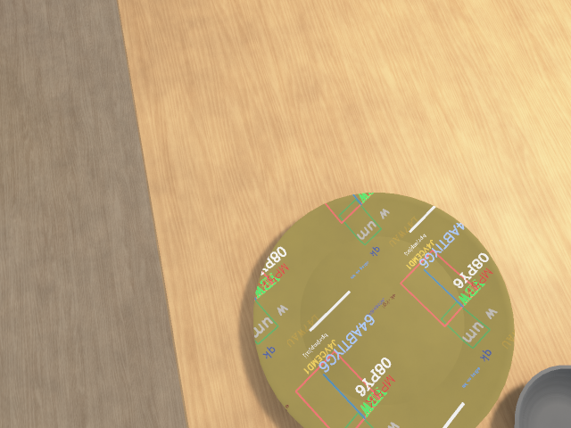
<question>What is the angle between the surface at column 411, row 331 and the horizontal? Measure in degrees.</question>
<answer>about 0°</answer>
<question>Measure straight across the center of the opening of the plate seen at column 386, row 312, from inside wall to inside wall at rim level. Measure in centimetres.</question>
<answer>about 23 cm</answer>
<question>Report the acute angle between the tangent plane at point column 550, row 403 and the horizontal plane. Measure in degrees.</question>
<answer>about 0°</answer>
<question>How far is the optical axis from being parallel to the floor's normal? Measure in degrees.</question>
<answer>about 22°</answer>
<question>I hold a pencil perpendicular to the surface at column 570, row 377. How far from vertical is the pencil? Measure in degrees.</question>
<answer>about 55°</answer>
